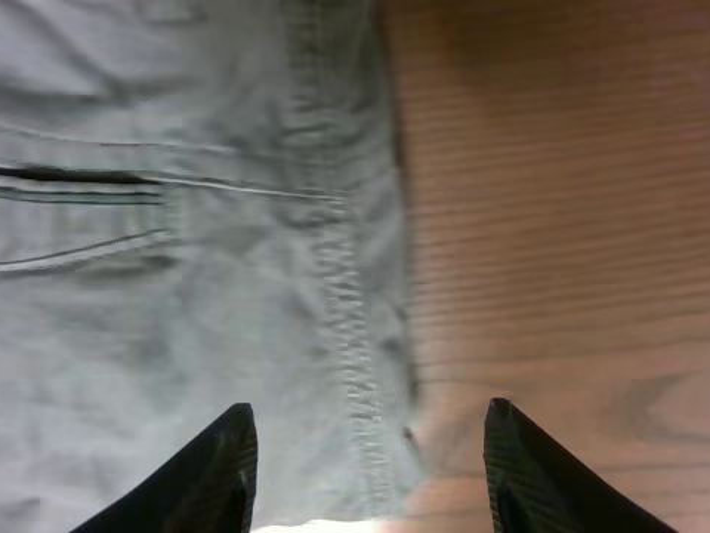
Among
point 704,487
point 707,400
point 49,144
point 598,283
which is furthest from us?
point 704,487

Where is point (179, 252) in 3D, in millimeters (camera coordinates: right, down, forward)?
(-64, -5, 178)

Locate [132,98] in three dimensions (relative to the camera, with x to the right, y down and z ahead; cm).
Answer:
(-7.3, -5.5, 15.7)

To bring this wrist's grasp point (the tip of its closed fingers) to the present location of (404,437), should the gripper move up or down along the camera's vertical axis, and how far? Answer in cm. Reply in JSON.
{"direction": "down", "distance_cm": 4.3}

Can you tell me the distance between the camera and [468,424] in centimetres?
21.8

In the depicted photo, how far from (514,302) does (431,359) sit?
4.2 centimetres

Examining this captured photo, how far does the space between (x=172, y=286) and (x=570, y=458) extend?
153 millimetres

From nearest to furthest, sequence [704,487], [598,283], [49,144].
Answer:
[49,144], [598,283], [704,487]

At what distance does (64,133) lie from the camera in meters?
0.160

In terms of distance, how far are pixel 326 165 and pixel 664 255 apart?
0.143 m

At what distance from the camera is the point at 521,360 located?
20.7 centimetres

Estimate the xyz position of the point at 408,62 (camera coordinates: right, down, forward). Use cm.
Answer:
(1.8, -6.8, 15.9)

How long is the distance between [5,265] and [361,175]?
0.436ft

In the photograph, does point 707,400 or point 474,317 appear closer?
point 474,317

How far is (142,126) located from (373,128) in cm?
7.7

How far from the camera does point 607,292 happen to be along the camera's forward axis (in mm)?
197

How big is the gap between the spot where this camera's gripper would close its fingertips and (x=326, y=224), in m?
0.098

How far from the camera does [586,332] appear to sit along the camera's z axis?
0.204 metres

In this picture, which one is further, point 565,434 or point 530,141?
point 565,434

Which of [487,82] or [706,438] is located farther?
[706,438]

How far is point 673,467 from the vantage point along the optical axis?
0.778ft

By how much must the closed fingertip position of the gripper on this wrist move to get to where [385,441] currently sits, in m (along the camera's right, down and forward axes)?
(0.012, 0.045, 0.123)

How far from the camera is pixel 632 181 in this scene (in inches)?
7.09

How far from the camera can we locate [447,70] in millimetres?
161

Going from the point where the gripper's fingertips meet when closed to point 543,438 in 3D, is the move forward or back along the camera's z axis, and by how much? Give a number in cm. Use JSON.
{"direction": "back", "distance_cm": 2.0}

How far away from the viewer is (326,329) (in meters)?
0.194

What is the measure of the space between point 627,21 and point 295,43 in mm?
113
